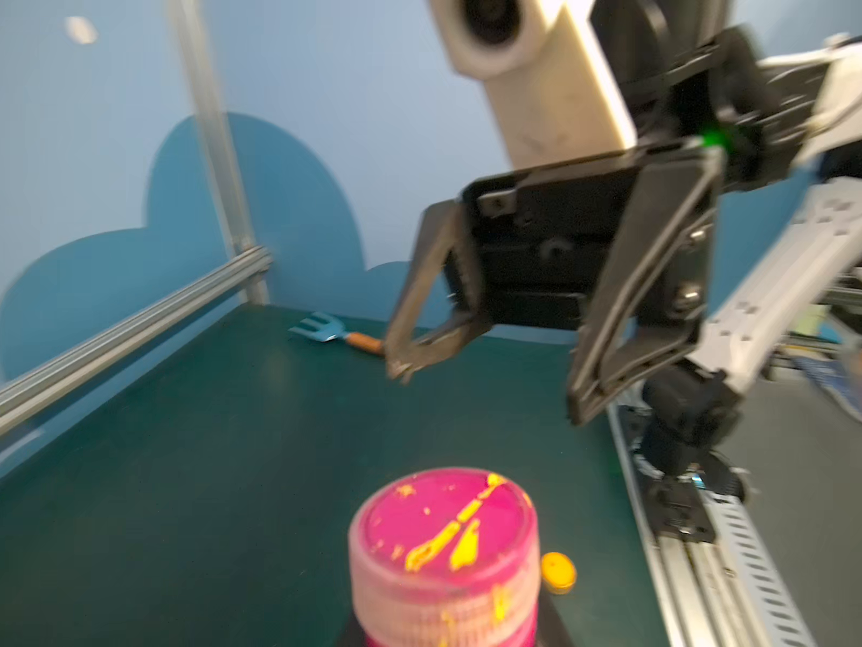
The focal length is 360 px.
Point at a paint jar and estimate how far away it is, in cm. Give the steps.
Pixel: (442, 566)
Edge pixels: (349, 557), (540, 557)
Apparent size = 540 - 349 = 191 px
Real size ≈ 3.4 cm
Depth = focal length · real size / apparent size = 360 · 3.4 / 191 = 6.4 cm
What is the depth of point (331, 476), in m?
0.422
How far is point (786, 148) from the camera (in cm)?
19.0
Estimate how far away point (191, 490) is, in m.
0.395
